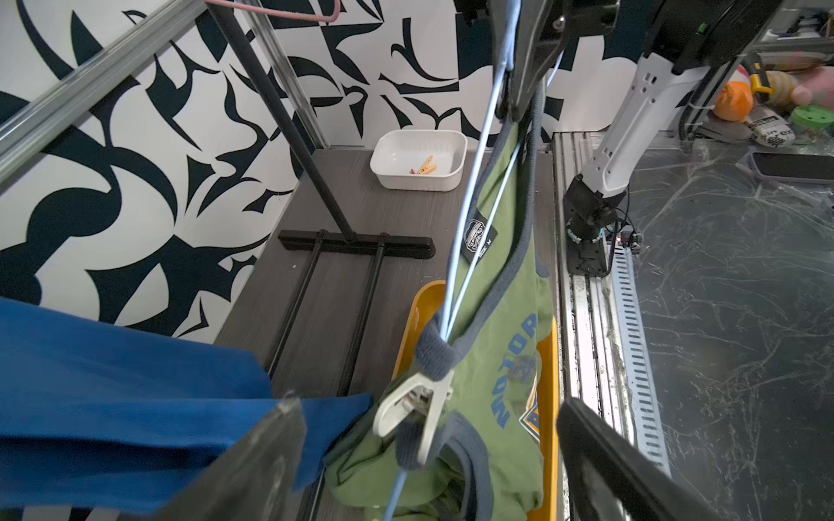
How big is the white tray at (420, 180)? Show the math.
Real size ≈ 25.2 cm
Opposite edges: (371, 158), (465, 161)
Size in pixels = √((465 - 371)² + (161 - 158)²) = 94 px
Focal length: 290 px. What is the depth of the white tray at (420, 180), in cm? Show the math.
Depth = focal length · real size / size in pixels = 290 · 25.2 / 94 = 77.7 cm
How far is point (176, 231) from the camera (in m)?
0.562
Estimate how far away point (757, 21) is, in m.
0.308
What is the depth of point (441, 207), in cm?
73.1
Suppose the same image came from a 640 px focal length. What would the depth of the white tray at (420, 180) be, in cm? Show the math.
Depth = focal length · real size / size in pixels = 640 · 25.2 / 94 = 171.6 cm
